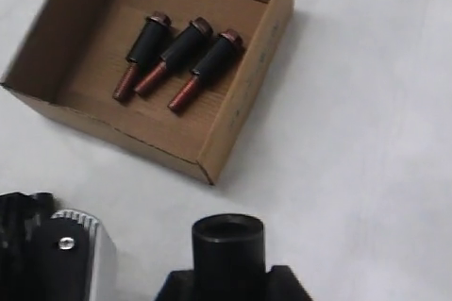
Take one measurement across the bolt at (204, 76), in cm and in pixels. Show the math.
Actual span ≈ 7.5 cm
Edge pixels: (176, 113), (238, 34)
Span in pixels = sqrt((238 - 176)^2 + (113 - 34)^2) = 100 px
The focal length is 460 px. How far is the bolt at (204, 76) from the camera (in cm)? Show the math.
Distance = focal length * actual span / span in pixels = 460 * 7.5 / 100 = 34.5 cm
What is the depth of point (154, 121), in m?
0.35
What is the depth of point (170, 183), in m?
0.33
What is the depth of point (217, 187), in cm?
32.4
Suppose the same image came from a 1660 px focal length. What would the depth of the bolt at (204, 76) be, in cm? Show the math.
Distance = focal length * actual span / span in pixels = 1660 * 7.5 / 100 = 124.5 cm
